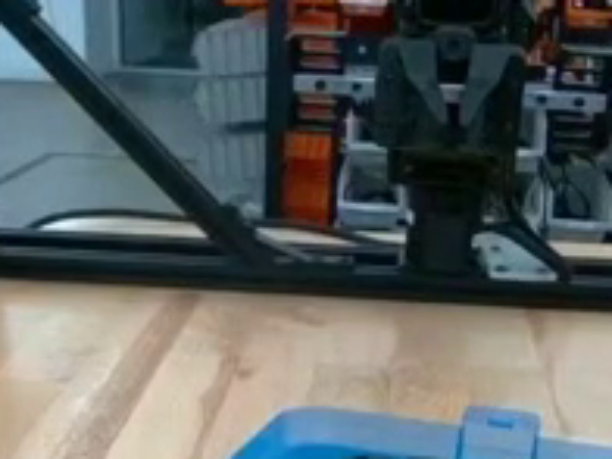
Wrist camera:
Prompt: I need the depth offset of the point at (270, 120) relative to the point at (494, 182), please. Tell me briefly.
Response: 2008 mm behind.

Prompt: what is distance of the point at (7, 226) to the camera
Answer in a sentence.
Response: It's 828 mm away.

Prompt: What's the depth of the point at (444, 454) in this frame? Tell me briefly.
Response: Approximately 498 mm.

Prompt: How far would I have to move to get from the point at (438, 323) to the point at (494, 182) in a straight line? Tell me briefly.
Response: Approximately 108 mm.

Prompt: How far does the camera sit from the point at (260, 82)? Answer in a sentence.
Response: It's roughly 2765 mm from the lens.

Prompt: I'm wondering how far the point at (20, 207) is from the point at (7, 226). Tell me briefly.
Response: Close to 128 mm.

